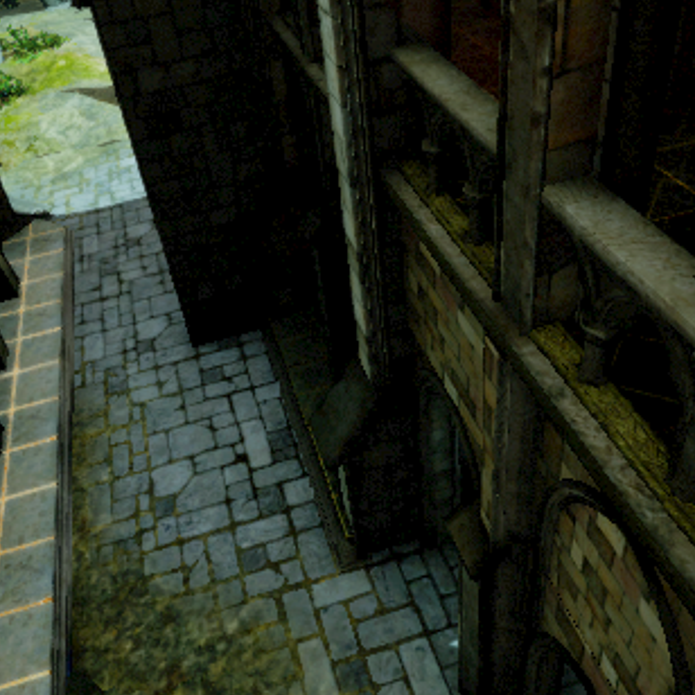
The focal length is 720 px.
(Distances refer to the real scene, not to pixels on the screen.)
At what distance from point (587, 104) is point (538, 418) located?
8.22 feet

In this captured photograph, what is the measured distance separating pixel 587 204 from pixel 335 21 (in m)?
3.31

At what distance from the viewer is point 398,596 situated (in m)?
11.4

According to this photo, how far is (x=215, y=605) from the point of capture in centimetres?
1149

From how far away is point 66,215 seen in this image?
802 inches

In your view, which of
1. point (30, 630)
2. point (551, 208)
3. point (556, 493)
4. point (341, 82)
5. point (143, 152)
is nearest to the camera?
point (551, 208)

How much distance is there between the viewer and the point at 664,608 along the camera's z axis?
474 cm

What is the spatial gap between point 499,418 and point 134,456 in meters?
9.50

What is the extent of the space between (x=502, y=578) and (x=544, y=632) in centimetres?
57

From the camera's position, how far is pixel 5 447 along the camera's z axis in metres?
13.7

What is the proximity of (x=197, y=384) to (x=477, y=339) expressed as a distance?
30.8ft

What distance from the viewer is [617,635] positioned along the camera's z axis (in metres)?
5.70

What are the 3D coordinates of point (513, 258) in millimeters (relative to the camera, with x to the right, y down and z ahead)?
(1160, -662, 5180)

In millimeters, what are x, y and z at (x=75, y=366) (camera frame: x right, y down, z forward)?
(-6010, 355, 15627)

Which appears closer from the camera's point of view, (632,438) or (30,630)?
(632,438)

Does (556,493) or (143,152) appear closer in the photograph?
(556,493)

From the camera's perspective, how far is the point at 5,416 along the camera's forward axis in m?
14.3

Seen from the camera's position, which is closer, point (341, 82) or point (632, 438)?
point (632, 438)

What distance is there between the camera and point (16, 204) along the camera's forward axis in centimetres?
2103

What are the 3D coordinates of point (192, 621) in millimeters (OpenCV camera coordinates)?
(-2374, 4046, 11315)

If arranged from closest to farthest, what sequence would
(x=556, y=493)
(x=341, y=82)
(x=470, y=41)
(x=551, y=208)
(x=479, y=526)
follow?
(x=551, y=208)
(x=556, y=493)
(x=341, y=82)
(x=479, y=526)
(x=470, y=41)

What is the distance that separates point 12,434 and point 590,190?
41.7 ft

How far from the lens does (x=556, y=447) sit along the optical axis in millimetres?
5687
